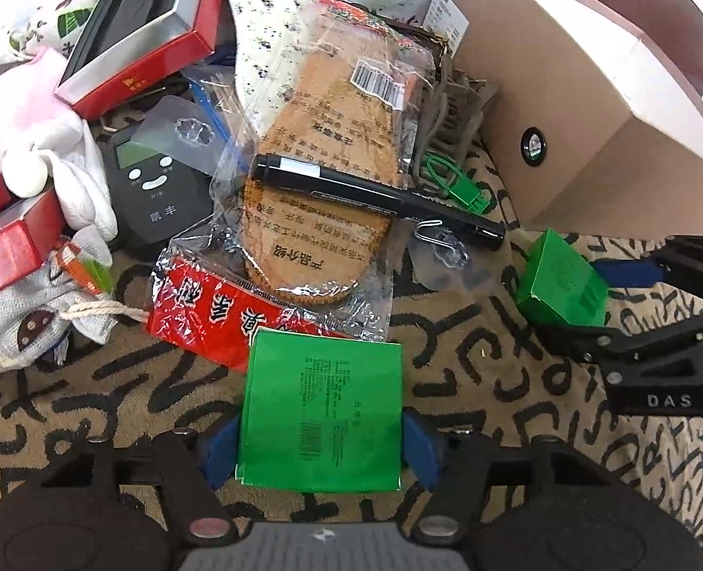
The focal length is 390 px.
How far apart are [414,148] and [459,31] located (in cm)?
16.3

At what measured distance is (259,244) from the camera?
158mm

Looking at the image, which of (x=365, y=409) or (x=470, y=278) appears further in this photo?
(x=470, y=278)

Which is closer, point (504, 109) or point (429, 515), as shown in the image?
point (429, 515)

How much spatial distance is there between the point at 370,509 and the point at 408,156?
0.174 metres

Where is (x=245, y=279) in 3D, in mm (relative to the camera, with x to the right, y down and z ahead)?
(-45, -3, 160)

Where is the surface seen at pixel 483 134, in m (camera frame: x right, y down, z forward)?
(0.100, -0.114, 0.264)

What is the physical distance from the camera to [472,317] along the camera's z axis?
19.1 cm

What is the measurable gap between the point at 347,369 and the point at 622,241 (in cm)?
27.3

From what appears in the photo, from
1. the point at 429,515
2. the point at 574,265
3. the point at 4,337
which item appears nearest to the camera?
the point at 429,515

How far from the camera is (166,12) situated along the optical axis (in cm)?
14.1

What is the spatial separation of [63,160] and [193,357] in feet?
0.362

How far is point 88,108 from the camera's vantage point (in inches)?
6.95

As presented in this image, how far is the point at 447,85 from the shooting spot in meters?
0.217

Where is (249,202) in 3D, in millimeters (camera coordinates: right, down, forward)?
(-44, -37, 161)

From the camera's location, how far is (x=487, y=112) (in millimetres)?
255

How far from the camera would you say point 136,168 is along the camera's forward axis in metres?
0.167

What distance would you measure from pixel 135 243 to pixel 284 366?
0.095 meters

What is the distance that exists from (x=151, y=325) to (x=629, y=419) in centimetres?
27.1

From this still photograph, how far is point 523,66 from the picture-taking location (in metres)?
0.205

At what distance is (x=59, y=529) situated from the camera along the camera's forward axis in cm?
4.4

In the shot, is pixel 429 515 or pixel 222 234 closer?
pixel 429 515

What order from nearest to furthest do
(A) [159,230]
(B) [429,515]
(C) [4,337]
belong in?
(B) [429,515] → (C) [4,337] → (A) [159,230]
